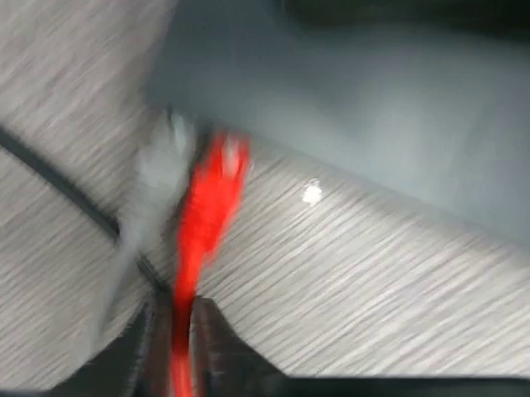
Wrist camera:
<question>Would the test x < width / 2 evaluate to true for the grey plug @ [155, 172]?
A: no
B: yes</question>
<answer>B</answer>
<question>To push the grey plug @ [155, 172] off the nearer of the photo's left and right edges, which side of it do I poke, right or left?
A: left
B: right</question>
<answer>B</answer>
